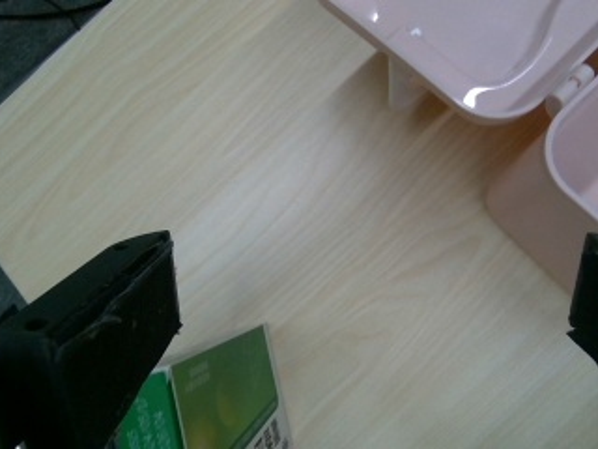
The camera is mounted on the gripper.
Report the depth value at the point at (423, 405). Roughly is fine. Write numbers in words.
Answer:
Twenty-eight centimetres.
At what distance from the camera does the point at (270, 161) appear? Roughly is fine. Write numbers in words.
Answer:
Thirty-three centimetres.
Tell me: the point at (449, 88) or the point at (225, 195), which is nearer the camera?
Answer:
The point at (449, 88).
